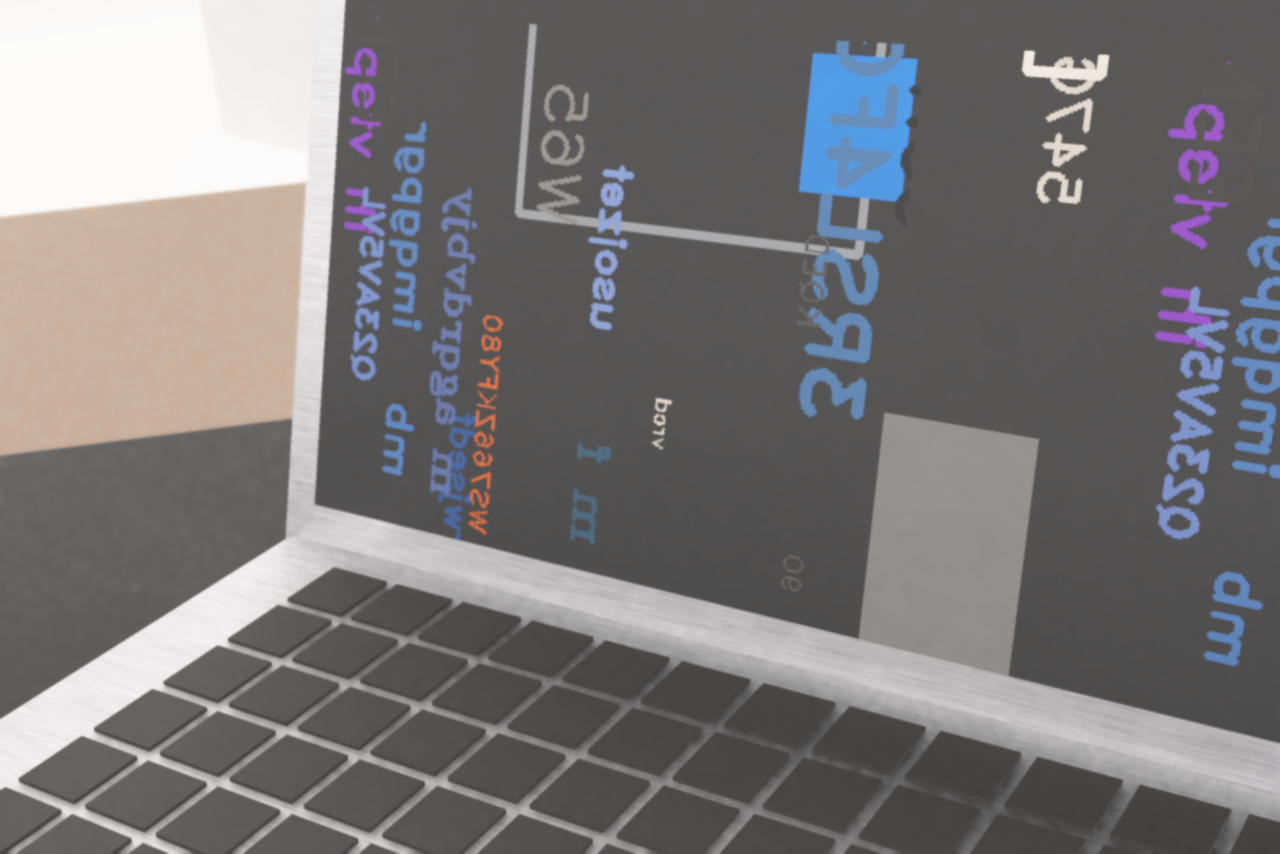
Of the point at column 1070, row 404 and the point at column 302, row 144, which lies nearer to the camera?

the point at column 1070, row 404

Which is nearer to the camera, would you say: the point at column 1174, row 449 or the point at column 315, row 570?

the point at column 1174, row 449

dist the point at column 255, row 619 to the point at column 393, row 340? No need to be exact.

approx. 7 centimeters

The point at column 1113, row 777 vs the point at column 393, row 340: is the first one nearer the camera?

yep

Compute the depth of the point at column 255, row 619 in camera coordinates. No need to be exact.

approx. 39 centimeters

